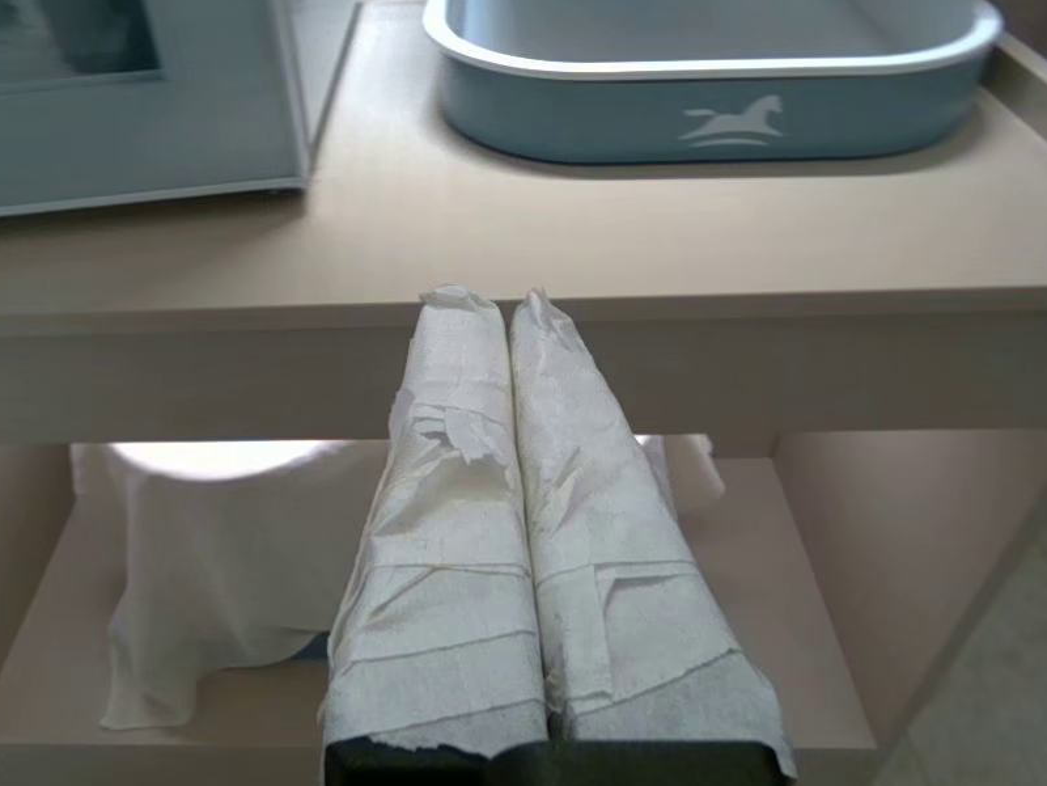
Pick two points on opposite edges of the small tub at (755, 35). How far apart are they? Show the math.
True size ≈ 32.4 cm
Endpoints: (436, 42), (1000, 30)
Size in the image = √((1000 - 436)² + (42 - 30)²) = 564 px
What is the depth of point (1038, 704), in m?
1.17
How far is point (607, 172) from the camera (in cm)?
49.9
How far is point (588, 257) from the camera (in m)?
0.43
